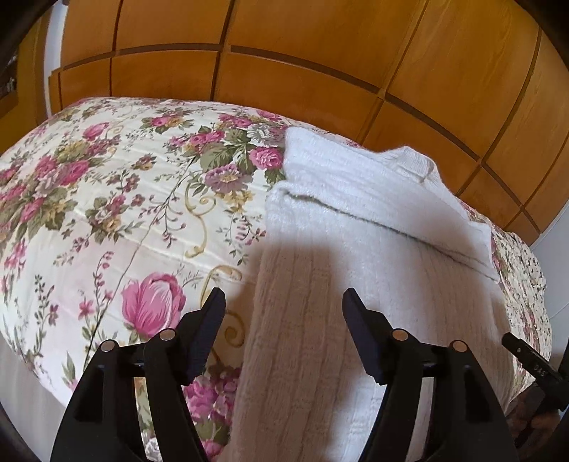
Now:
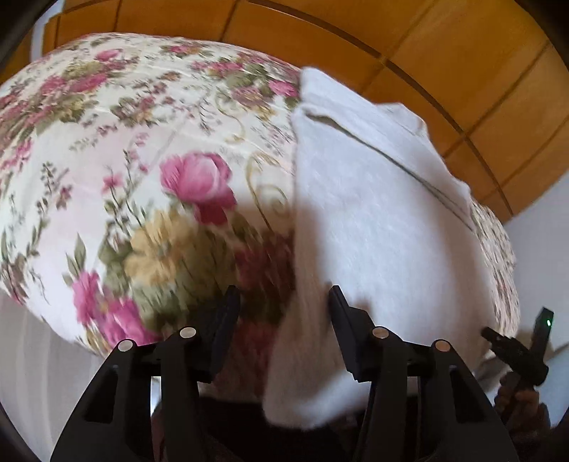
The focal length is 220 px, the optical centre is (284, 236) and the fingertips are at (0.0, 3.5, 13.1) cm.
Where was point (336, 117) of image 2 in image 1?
[317, 193]
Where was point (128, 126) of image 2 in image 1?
[97, 240]
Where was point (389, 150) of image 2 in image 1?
[385, 218]
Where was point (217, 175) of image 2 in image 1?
[170, 304]
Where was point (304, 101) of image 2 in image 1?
[284, 175]
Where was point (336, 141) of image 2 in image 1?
[316, 225]
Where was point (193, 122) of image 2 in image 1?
[158, 230]
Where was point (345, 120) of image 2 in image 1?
[330, 194]
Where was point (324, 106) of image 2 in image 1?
[303, 181]
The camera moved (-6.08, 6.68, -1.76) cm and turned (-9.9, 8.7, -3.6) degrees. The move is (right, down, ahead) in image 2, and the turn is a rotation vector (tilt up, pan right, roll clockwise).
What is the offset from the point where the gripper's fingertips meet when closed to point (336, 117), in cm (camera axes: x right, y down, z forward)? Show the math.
Same point in image 1: (317, 193)
Lens distortion: too large to triangulate
Depth by eye ≈ 25.2 cm
Right of the camera ≈ 6.8 cm
Down from the camera ≈ -15.6 cm
Offset = (right, down, depth) - fingertips = (6.8, -15.6, 25.2) - (0.0, 3.5, 13.1) = (6.8, -19.1, 12.1) cm
Between the fingers? no
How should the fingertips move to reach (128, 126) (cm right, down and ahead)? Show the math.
Same point in image 1: (97, 240)
Lens distortion: too large to triangulate
Depth by eye ≈ 13.9 cm
Right of the camera ≈ -13.8 cm
Down from the camera ≈ -9.7 cm
Offset = (right, down, depth) - fingertips = (-13.8, -9.7, 13.9) - (0.0, 3.5, 13.1) = (-13.8, -13.2, 0.8) cm
Between the fingers? no
